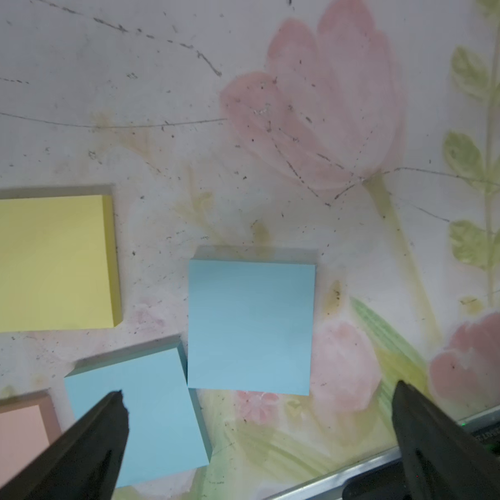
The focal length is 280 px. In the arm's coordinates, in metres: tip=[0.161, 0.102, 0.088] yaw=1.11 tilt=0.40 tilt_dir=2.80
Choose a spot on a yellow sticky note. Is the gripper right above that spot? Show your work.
Yellow sticky note: pixel (50, 263)
Spot straight below the gripper: (266, 324)
Gap right in the image ≈ -0.133 m
Gap up in the image ≈ 0.034 m
Image right, in the arm's axes = (cos(yaw), sin(yaw)) = (cos(1.11), sin(1.11)) = (0.445, 0.896)
Image up, in the arm's axes = (-sin(yaw), cos(yaw)) = (-0.896, 0.445)
Move = gap right × image right + gap up × image up = -0.133 × (0.445, 0.896) + 0.034 × (-0.896, 0.445) = (-0.090, -0.104) m
Target = tip + move = (0.161, 0.102) + (-0.090, -0.104) = (0.071, -0.002) m
Length of the move = √((-0.090)² + (-0.104)²) = 0.138 m
Lined up (within 0.02 m)? 0.138 ≥ 0.02, so no
